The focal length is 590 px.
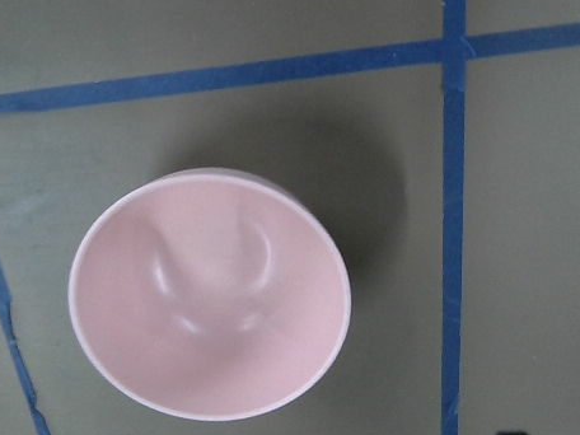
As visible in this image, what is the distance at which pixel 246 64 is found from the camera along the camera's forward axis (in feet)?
0.864

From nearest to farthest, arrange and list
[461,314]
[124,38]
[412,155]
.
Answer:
[124,38] → [412,155] → [461,314]

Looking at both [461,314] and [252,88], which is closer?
[252,88]

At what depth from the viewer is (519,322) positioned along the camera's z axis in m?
0.317

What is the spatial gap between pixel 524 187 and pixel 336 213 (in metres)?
0.091

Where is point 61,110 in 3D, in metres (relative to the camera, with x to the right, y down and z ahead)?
(-0.105, -0.049, 0.268)

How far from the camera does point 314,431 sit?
342 millimetres

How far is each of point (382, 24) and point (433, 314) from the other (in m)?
0.150

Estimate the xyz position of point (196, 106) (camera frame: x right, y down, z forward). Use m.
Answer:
(-0.043, -0.051, 0.270)

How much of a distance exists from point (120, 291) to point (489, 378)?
0.206m

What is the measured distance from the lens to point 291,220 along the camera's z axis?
26.3 cm

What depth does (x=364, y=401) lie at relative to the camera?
0.334m

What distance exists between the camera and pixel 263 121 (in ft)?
0.897

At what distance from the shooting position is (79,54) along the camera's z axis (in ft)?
0.852

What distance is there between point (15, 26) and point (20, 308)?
0.471 feet

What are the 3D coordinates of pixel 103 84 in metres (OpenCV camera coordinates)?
(-0.084, -0.060, 0.265)

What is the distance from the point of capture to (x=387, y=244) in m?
0.299

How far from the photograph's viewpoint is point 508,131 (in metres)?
0.278

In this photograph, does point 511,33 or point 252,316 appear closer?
point 511,33

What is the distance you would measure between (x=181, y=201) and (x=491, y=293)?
6.53 inches

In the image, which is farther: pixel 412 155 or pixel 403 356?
pixel 403 356

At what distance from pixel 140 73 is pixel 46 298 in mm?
130

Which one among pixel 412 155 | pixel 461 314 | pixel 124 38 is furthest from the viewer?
pixel 461 314
